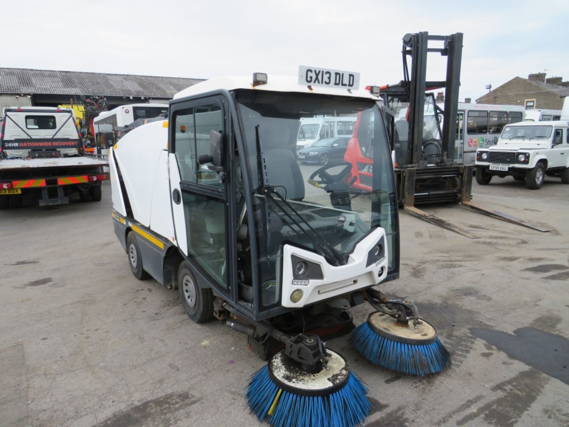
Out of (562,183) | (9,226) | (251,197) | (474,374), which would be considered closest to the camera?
(251,197)

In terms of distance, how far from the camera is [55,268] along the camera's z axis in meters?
5.68

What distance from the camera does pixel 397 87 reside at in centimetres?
906

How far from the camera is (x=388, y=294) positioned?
4492mm

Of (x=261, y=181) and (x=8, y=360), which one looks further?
(x=8, y=360)

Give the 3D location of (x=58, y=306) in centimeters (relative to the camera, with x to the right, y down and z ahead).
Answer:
(-257, 105, 441)

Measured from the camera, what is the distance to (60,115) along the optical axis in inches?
462

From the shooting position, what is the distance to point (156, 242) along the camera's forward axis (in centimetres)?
420

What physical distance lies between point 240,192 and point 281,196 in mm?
284

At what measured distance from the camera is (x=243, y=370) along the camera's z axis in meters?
3.12

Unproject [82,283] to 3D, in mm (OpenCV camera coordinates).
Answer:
(-2652, 915, 5094)

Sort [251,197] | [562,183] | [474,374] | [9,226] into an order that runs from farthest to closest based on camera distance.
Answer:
[562,183] > [9,226] > [474,374] > [251,197]

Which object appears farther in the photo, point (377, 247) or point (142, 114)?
point (142, 114)

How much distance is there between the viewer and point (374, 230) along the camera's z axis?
3.10 m

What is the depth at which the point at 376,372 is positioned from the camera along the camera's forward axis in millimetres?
3055

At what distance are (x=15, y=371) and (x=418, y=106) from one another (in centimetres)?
836

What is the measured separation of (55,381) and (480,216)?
8023 millimetres

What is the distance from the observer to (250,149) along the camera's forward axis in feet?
8.48

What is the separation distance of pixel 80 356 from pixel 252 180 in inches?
90.7

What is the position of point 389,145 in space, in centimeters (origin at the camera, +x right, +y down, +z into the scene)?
(89, -58, 331)

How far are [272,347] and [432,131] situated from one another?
8205mm

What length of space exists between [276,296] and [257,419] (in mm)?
807

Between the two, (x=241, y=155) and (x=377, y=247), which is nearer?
(x=241, y=155)
